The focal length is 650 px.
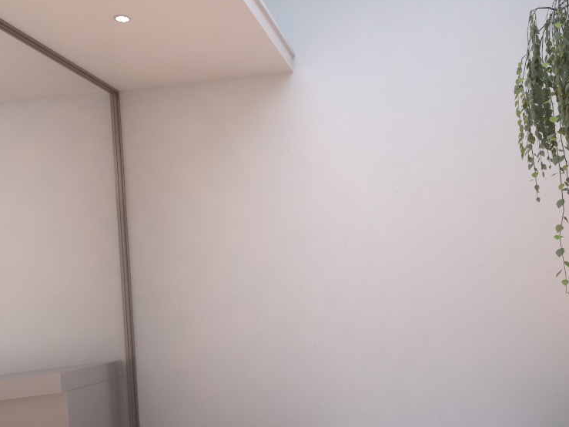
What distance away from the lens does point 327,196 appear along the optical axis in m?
4.21

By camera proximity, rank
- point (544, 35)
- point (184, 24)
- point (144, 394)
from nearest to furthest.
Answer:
point (184, 24) → point (544, 35) → point (144, 394)

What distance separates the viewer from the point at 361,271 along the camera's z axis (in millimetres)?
4101

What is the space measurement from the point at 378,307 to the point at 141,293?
1481mm

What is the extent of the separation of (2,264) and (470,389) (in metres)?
2.55

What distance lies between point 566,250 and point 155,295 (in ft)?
8.51

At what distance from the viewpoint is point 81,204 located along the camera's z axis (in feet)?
13.2

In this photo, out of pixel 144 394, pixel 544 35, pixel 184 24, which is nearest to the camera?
pixel 184 24

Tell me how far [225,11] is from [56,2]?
725 millimetres

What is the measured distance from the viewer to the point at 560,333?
148 inches

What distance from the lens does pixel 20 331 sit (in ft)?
11.1

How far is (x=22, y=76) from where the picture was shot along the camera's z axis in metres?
3.67

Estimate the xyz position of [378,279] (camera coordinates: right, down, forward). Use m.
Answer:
(0.58, 0.41, 4.07)

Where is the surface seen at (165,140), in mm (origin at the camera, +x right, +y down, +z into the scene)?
(-727, -459, 4501)

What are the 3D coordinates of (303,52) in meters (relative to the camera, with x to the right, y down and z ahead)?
(0.11, -1.04, 4.36)

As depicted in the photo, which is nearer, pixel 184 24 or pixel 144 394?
pixel 184 24

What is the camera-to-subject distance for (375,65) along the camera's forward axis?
167 inches

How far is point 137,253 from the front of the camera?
14.6 feet

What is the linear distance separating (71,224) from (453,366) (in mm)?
2309

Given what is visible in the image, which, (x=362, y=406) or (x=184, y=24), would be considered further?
(x=362, y=406)

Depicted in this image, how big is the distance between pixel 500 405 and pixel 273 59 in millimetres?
2563

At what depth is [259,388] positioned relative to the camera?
4.16 metres

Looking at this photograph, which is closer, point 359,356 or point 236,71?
point 359,356
